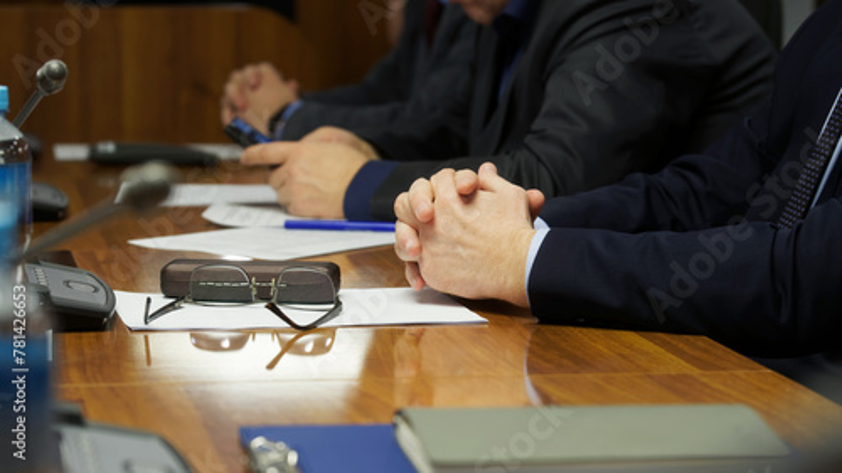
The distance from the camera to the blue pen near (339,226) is 1.71 m.
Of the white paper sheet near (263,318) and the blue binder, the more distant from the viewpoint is the white paper sheet.
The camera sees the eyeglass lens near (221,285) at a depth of 1.30 m.
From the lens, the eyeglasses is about 1.31 m away.
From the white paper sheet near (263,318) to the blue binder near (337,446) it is 0.29 m.
